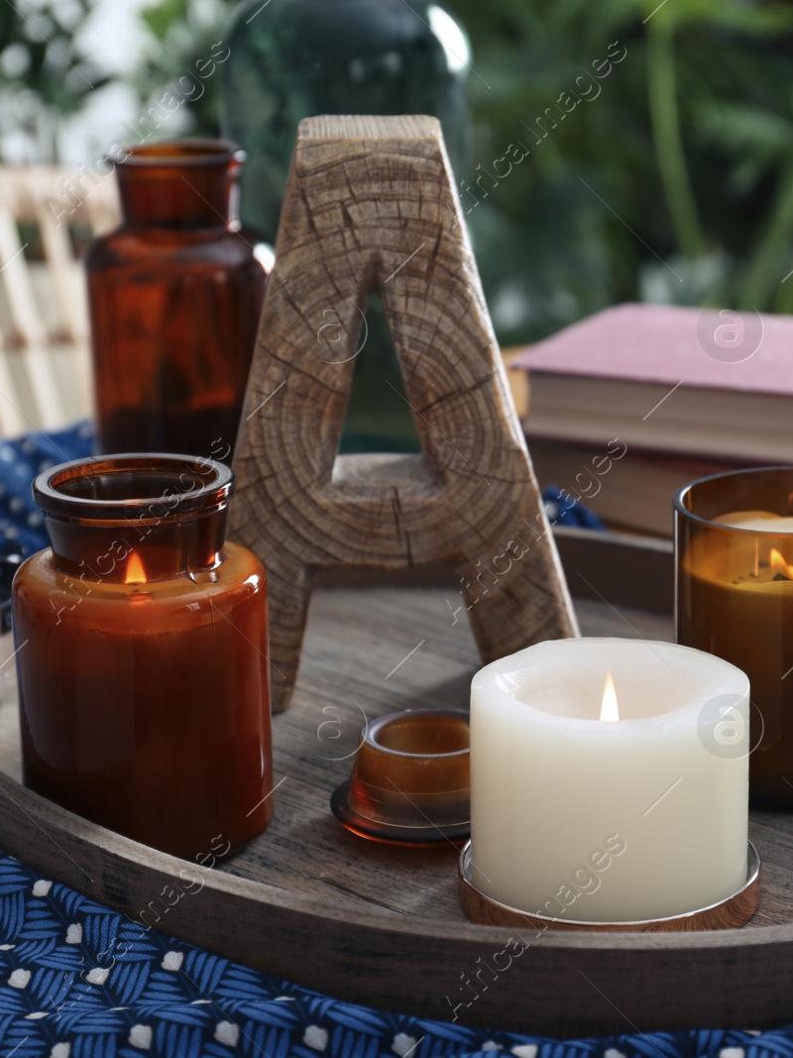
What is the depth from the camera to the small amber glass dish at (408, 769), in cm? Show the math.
Edges: (330, 798), (469, 798)
Actual size across the view ≈ 5.6 cm
Apparent size = 469 - 330 = 139 px
Focal length ≈ 1410 px
Depth = focal length · actual size / apparent size = 1410 · 5.6 / 139 = 56.8 cm
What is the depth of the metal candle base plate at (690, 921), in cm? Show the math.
Edges: (460, 886), (759, 886)
Actual size across the view ≈ 10.5 cm
Apparent size = 759 - 460 = 299 px
Depth = focal length · actual size / apparent size = 1410 · 10.5 / 299 = 49.5 cm
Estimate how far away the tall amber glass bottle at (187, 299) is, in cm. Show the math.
Edges: (175, 139), (175, 453)
Actual size across the view ≈ 17.3 cm
Apparent size = 453 - 139 = 314 px
Depth = focal length · actual size / apparent size = 1410 · 17.3 / 314 = 77.7 cm
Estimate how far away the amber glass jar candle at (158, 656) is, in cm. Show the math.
Edges: (160, 453), (173, 856)
Actual size across the view ≈ 15.1 cm
Apparent size = √((173 - 160)² + (856 - 453)²) = 403 px
Depth = focal length · actual size / apparent size = 1410 · 15.1 / 403 = 52.8 cm
